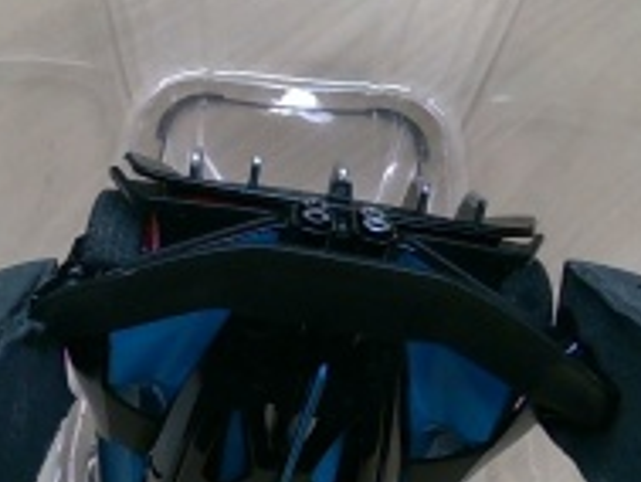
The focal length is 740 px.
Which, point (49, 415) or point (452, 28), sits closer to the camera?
point (49, 415)

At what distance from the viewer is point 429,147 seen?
29.4 cm

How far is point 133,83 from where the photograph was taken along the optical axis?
29.9 cm

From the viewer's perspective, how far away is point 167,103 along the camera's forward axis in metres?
0.294

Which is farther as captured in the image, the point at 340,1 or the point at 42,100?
the point at 340,1

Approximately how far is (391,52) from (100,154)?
0.131m

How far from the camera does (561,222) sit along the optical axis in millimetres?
279

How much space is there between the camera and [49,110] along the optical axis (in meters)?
0.287

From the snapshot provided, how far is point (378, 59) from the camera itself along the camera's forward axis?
1.044 feet

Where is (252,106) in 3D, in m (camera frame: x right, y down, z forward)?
(-0.028, -0.054, 0.298)

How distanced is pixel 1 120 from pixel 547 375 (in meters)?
0.256

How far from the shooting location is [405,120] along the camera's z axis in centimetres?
30.0

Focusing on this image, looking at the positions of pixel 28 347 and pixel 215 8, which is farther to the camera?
pixel 215 8

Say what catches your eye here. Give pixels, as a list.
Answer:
- black-and-blue toy car (296, 378)

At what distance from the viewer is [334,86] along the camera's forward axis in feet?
1.010

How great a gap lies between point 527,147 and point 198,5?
154mm

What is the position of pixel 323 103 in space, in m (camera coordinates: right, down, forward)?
(0.001, -0.055, 0.302)

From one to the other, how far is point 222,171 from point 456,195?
0.288 feet
